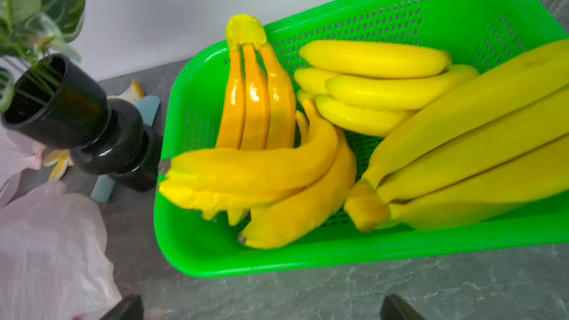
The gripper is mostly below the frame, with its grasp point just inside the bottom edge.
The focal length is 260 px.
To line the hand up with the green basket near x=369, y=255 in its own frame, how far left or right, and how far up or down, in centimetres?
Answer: Right by 7.9 cm, down by 5.4 cm.
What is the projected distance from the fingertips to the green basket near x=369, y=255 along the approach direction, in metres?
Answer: Approximately 0.081 m.
